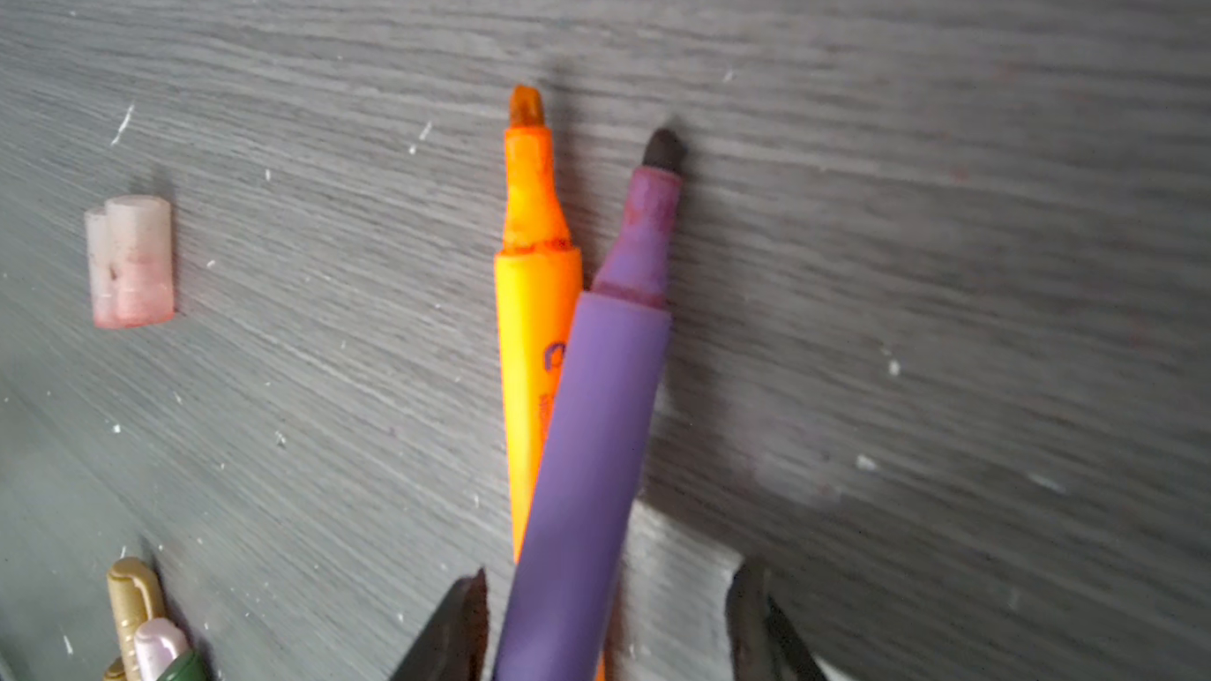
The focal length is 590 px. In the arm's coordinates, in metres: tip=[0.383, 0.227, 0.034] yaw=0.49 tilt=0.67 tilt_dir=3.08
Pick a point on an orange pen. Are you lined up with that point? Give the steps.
Orange pen: pixel (538, 265)
Spot straight below the gripper: (606, 605)
Gap right in the picture ≈ -0.014 m
Gap up in the picture ≈ 0.050 m
Picture right, in the arm's axes = (cos(yaw), sin(yaw)) = (cos(0.49), sin(0.49)) = (0.882, 0.471)
Picture up, in the arm's axes = (-sin(yaw), cos(yaw)) = (-0.471, 0.882)
Move = gap right * picture right + gap up * picture up = -0.014 * (0.882, 0.471) + 0.050 * (-0.471, 0.882) = (-0.036, 0.038) m
New position = tip + move = (0.383, 0.227) + (-0.036, 0.038) = (0.347, 0.265) m
Distance to move = sqrt((-0.036)^2 + 0.038^2) = 0.052 m
Lined up (within 0.02 m)? 0.052 >= 0.02, so no
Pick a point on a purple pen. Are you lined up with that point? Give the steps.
Purple pen: pixel (621, 326)
Spot straight below the gripper: (606, 605)
Gap right in the picture ≈ 0.004 m
Gap up in the picture ≈ 0.043 m
Picture right, in the arm's axes = (cos(yaw), sin(yaw)) = (cos(0.49), sin(0.49)) = (0.882, 0.471)
Picture up, in the arm's axes = (-sin(yaw), cos(yaw)) = (-0.471, 0.882)
Move = gap right * picture right + gap up * picture up = 0.004 * (0.882, 0.471) + 0.043 * (-0.471, 0.882) = (-0.017, 0.040) m
New position = tip + move = (0.383, 0.227) + (-0.017, 0.040) = (0.366, 0.267) m
Distance to move = sqrt((-0.017)^2 + 0.040^2) = 0.043 m
Lined up (within 0.02 m)? 0.043 >= 0.02, so no
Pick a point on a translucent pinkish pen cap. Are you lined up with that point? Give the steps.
Translucent pinkish pen cap: pixel (138, 216)
Spot straight below the gripper: (606, 605)
Gap right in the picture ≈ -0.165 m
Gap up in the picture ≈ 0.054 m
Picture right, in the arm's axes = (cos(yaw), sin(yaw)) = (cos(0.49), sin(0.49)) = (0.882, 0.471)
Picture up, in the arm's axes = (-sin(yaw), cos(yaw)) = (-0.471, 0.882)
Move = gap right * picture right + gap up * picture up = -0.165 * (0.882, 0.471) + 0.054 * (-0.471, 0.882) = (-0.171, -0.030) m
New position = tip + move = (0.383, 0.227) + (-0.171, -0.030) = (0.212, 0.197) m
Distance to move = sqrt((-0.171)^2 + (-0.030)^2) = 0.174 m
Lined up (within 0.02 m)? 0.174 >= 0.02, so no
